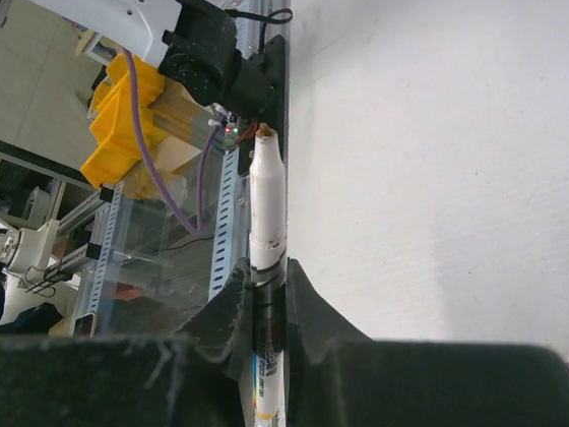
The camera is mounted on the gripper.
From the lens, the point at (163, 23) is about 38.3 centimeters away.
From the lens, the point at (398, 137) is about 34.1 centimeters away.
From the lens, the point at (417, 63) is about 35.4 centimeters away.
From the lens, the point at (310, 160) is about 41.1 centimeters away.
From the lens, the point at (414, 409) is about 3.1 centimeters away.
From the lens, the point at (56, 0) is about 36.0 centimeters away.
